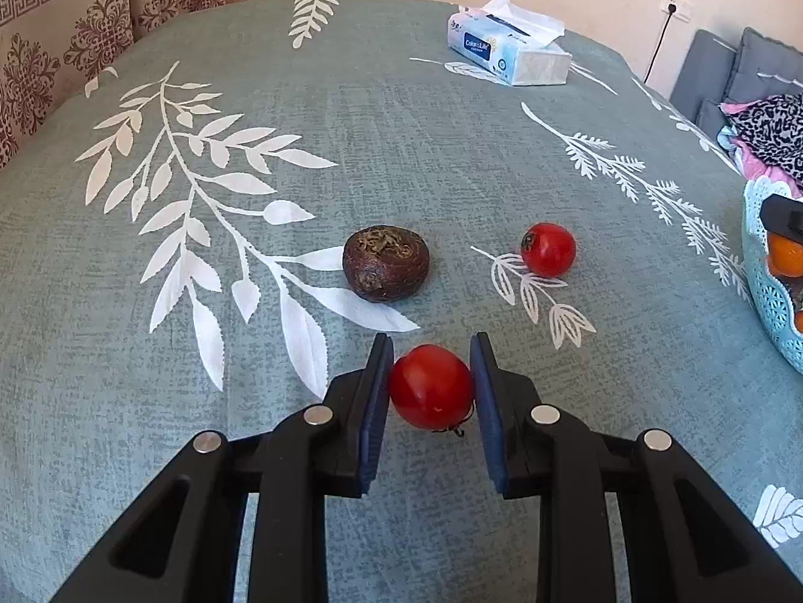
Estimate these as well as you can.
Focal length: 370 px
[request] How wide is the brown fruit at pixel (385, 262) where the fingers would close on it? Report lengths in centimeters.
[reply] about 3.9 centimeters
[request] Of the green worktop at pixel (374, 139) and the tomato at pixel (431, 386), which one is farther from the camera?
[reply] the green worktop
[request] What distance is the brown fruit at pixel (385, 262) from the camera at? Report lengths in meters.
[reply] about 0.158 meters
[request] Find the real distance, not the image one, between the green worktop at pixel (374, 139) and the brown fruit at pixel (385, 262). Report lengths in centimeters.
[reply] about 12.8 centimeters
